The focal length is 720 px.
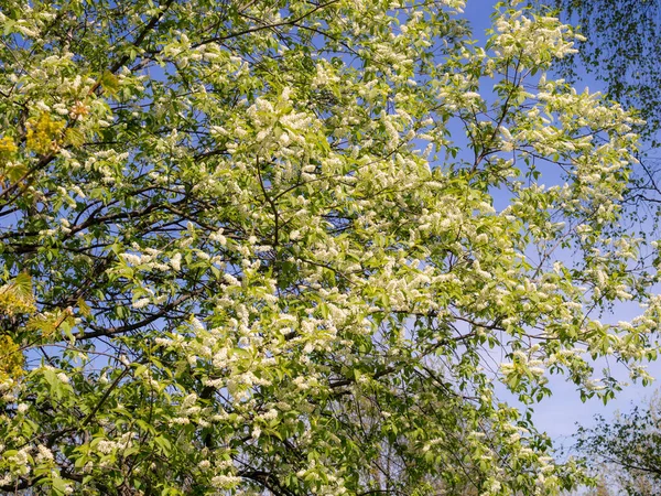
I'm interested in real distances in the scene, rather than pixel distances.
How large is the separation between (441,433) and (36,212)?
12.1 ft

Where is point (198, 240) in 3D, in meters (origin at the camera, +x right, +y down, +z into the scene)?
(-0.92, -0.05, 5.04)

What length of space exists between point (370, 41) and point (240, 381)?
340 cm

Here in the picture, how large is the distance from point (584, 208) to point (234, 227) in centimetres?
307

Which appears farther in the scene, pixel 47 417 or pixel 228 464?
pixel 47 417

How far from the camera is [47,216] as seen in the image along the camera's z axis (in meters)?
5.57

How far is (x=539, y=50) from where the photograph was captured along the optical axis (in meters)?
5.15

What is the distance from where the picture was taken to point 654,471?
40.1 feet

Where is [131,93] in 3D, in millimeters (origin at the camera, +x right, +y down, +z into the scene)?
(-1403, -1092, 5094)

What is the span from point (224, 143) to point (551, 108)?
2.66 meters

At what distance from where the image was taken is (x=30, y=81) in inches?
178

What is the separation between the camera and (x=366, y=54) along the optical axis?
5715mm

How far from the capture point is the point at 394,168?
4914mm

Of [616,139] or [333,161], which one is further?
[616,139]

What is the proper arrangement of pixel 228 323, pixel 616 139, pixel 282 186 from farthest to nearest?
pixel 616 139 > pixel 282 186 > pixel 228 323

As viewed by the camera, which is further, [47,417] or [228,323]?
[47,417]

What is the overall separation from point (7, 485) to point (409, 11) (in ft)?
15.5

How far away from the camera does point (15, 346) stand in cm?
260

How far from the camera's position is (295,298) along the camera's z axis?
15.9 feet

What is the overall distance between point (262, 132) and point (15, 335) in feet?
7.19

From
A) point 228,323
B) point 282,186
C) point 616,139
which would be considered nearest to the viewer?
point 228,323

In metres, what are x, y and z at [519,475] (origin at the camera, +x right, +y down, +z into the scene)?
(1.30, 1.57, 4.97)

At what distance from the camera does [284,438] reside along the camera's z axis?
4145 mm
